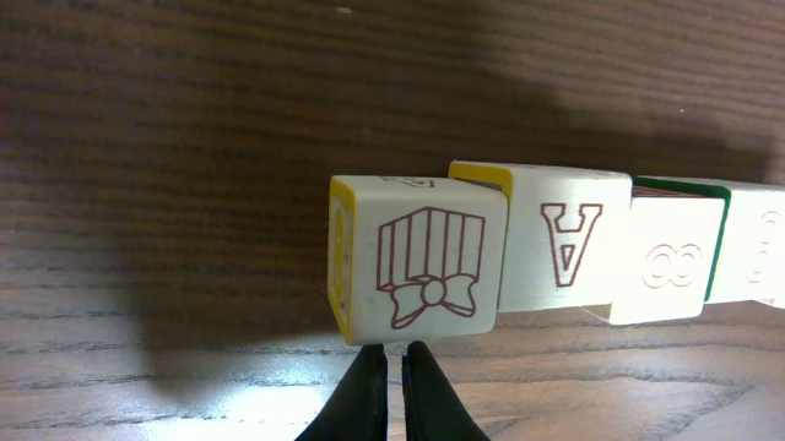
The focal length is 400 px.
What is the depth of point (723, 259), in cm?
10.0
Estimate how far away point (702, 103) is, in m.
0.128
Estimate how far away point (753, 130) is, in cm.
13.7
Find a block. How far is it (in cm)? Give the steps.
Position in the image: (568, 201)
Endpoints: (532, 309), (541, 166)
Size in the image = √((541 − 532)² + (309 − 166)²) = 143 px
Real size ≈ 3.0 cm
Distance from the camera = focal length × real size / size in the image = 400 × 3.0 / 143 = 8.4 cm
